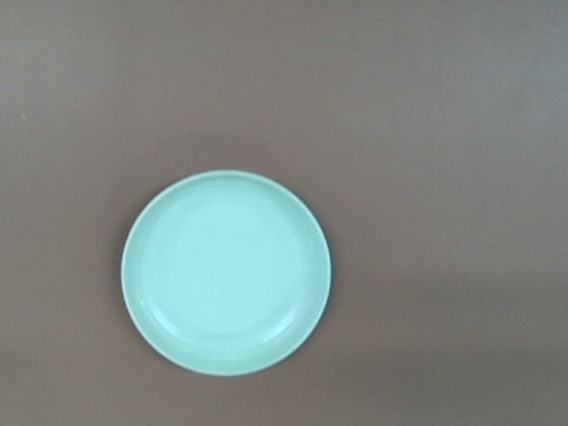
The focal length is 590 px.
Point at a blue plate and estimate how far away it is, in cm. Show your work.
Location: (227, 256)
Edges: (121, 273), (330, 273)
Size in the image = 330 - 121 = 209 px
Physical size: about 19.8 cm
Depth = focal length * physical size / size in the image = 590 * 19.8 / 209 = 55.9 cm
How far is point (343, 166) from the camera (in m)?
0.557
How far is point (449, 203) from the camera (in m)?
0.563
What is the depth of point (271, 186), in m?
0.542
